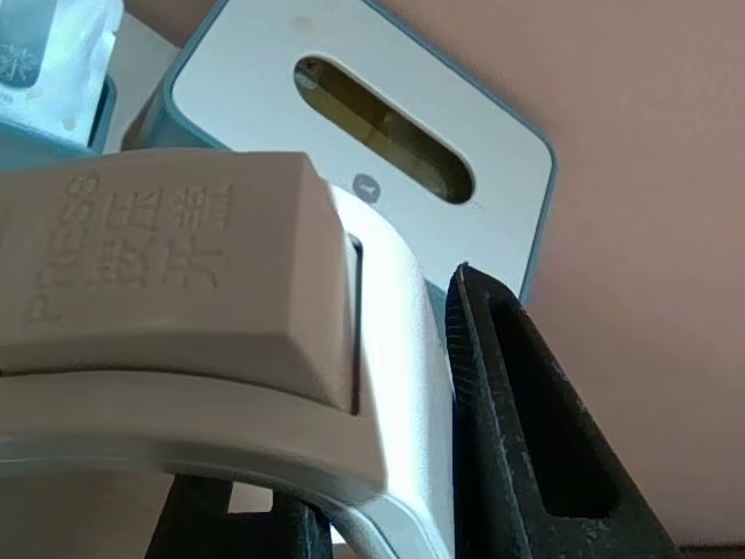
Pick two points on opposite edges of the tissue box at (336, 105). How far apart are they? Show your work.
Physical size ≈ 16.5 cm
Edges: (197, 33), (545, 213)
Size in the image = √((545 − 197)² + (213 − 33)²) = 392 px
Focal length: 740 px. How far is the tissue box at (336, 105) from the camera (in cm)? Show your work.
Distance = focal length × physical size ÷ size in the image = 740 × 16.5 ÷ 392 = 31.1 cm
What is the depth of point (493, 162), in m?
0.322
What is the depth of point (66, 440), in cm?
7.2
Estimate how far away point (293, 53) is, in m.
0.288
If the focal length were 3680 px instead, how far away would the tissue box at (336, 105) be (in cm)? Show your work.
Distance = focal length × physical size ÷ size in the image = 3680 × 16.5 ÷ 392 = 154.9 cm
